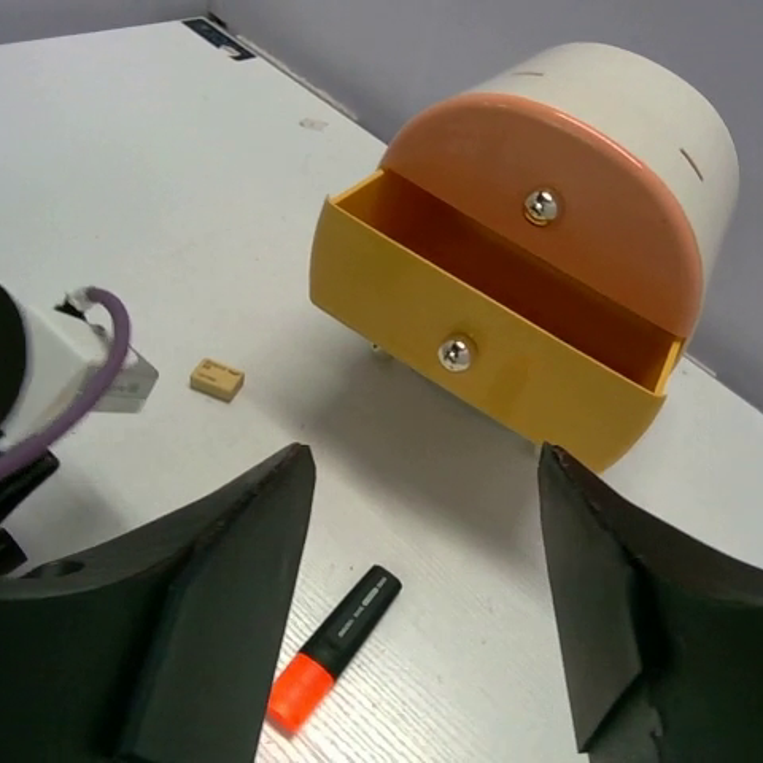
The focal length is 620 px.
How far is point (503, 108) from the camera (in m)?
0.340
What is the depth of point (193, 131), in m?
0.665
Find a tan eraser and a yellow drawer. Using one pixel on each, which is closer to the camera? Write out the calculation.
Tan eraser: at (213, 377), depth ≈ 45.7 cm
Yellow drawer: at (526, 380), depth ≈ 35.9 cm
Comparison: 35.9 < 45.7
Closer to the camera: yellow drawer
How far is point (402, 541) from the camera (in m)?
0.427
